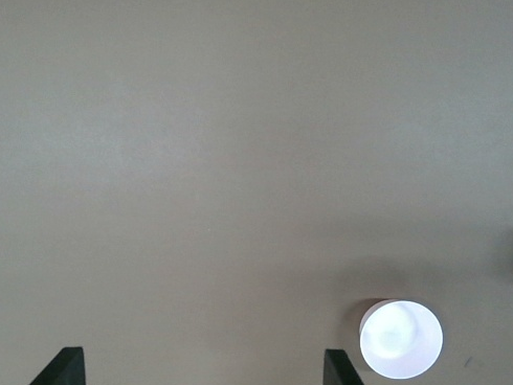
estimated width of the pink bowl - 11.9 cm
the pink bowl distance from viewpoint - 60.9 cm
